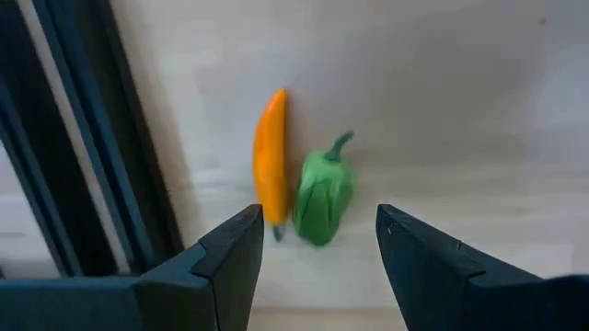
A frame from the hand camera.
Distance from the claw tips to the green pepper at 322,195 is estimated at 0.5 inches.
